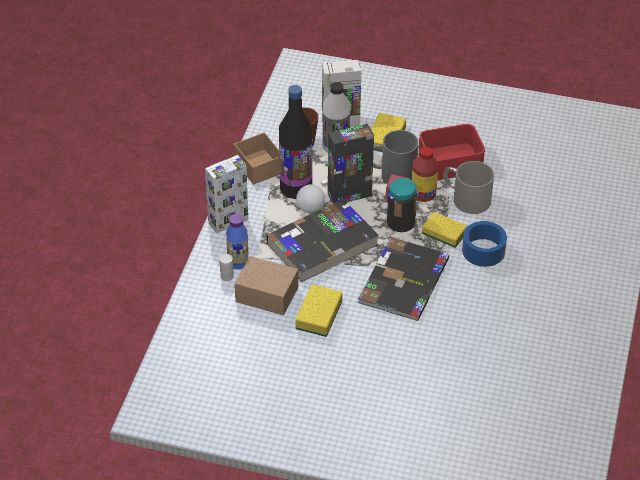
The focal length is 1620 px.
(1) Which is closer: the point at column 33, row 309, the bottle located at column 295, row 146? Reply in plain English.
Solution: The closer one is the bottle located at column 295, row 146.
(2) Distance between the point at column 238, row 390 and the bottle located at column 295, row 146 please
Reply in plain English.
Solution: Best guess: 0.61 metres.
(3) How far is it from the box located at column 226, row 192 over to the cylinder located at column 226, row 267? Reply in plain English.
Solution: ~0.18 metres
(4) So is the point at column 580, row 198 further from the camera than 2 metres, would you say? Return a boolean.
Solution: True
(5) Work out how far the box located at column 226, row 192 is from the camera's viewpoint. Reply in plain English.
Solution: Its depth is about 3.62 metres.
